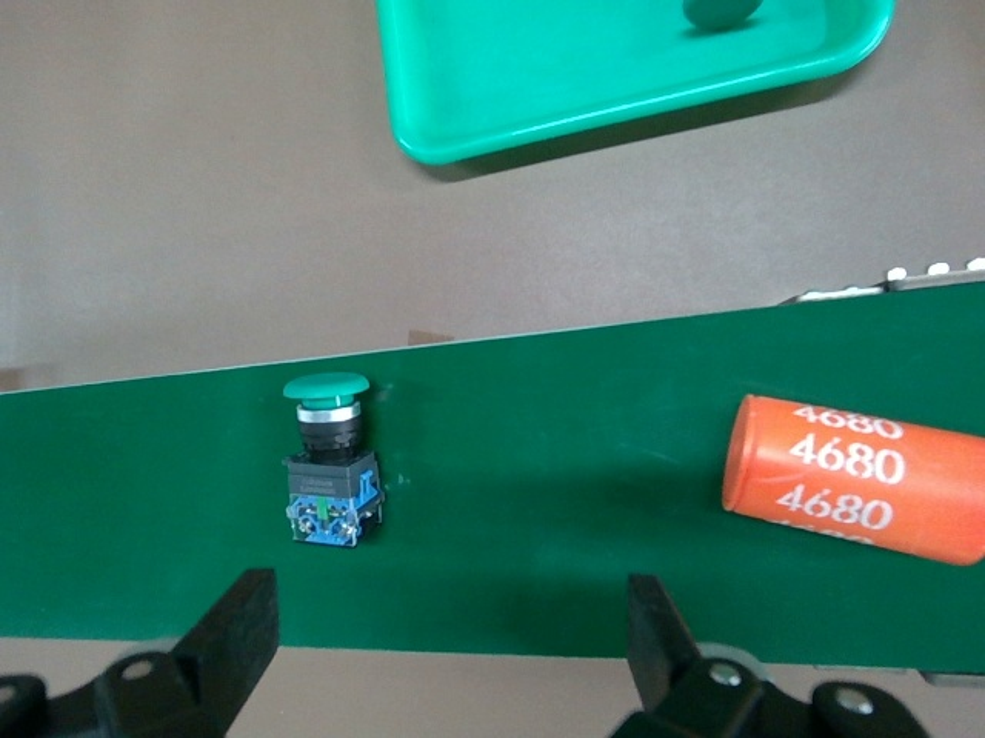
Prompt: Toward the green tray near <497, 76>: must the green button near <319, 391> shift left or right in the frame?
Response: right

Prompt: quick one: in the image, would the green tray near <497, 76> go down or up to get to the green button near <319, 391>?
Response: down

